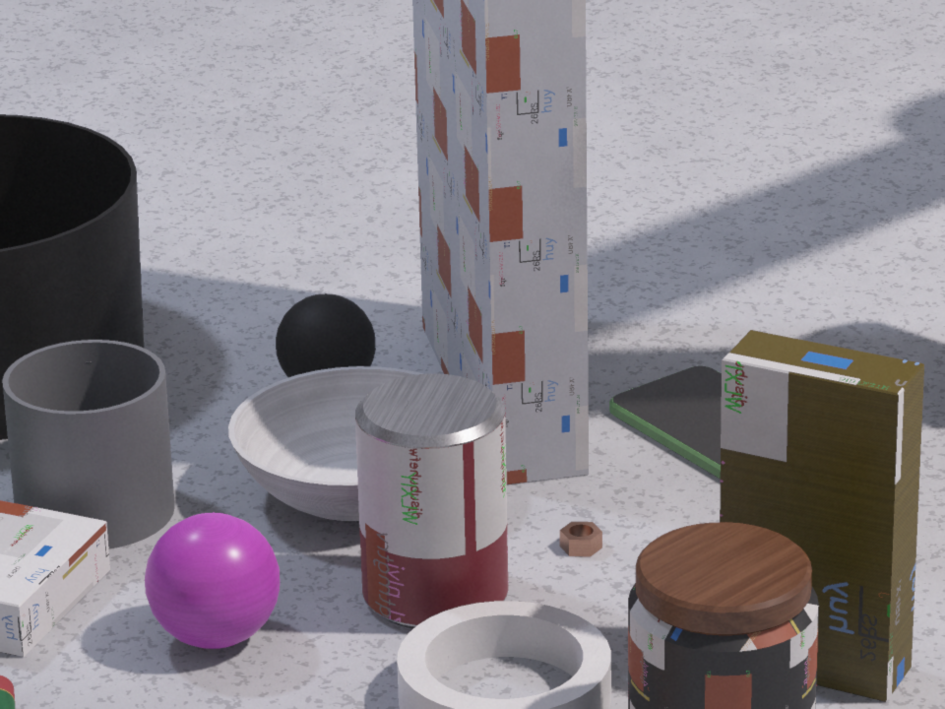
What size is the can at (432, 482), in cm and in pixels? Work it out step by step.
Real size ≈ 11.9 cm
Endpoints: (428, 374), (437, 614)
Size in pixels = √((437 − 428)² + (614 − 374)²) = 240 px
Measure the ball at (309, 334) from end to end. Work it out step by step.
Real size ≈ 5.5 cm
Endpoints: (276, 339), (372, 325)
Size in pixels = √((372 − 276)² + (339 − 325)²) = 97 px
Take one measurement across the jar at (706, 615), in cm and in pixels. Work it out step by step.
Real size ≈ 8.5 cm
Endpoints: (628, 615), (817, 615)
Size in pixels = 817 − 628 = 189 px
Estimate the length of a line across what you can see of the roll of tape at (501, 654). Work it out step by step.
Real size ≈ 10.2 cm
Endpoints: (398, 654), (610, 654)
Size in pixels = 610 − 398 = 212 px
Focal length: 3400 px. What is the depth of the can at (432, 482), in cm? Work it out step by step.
Depth = focal length × real size ÷ size in pixels = 3400 × 11.9 ÷ 240 = 168.6 cm
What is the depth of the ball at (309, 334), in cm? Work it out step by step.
Depth = focal length × real size ÷ size in pixels = 3400 × 5.5 ÷ 97 = 192.8 cm
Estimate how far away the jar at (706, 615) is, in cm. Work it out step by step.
Depth = focal length × real size ÷ size in pixels = 3400 × 8.5 ÷ 189 = 152.9 cm
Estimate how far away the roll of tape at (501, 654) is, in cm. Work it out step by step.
Depth = focal length × real size ÷ size in pixels = 3400 × 10.2 ÷ 212 = 163.6 cm
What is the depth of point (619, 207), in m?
2.149
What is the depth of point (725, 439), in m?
1.608
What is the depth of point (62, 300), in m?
1.868
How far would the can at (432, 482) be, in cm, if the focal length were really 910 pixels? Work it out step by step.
Depth = focal length × real size ÷ size in pixels = 910 × 11.9 ÷ 240 = 45.1 cm
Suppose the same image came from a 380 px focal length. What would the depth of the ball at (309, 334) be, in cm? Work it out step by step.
Depth = focal length × real size ÷ size in pixels = 380 × 5.5 ÷ 97 = 21.5 cm
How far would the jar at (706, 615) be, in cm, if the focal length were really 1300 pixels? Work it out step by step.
Depth = focal length × real size ÷ size in pixels = 1300 × 8.5 ÷ 189 = 58.5 cm
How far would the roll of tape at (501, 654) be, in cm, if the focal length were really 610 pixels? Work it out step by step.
Depth = focal length × real size ÷ size in pixels = 610 × 10.2 ÷ 212 = 29.3 cm
